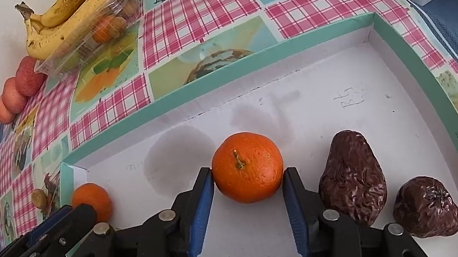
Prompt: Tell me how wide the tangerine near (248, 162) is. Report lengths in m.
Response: 0.037 m

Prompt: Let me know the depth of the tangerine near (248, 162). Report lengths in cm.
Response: 10.6 cm

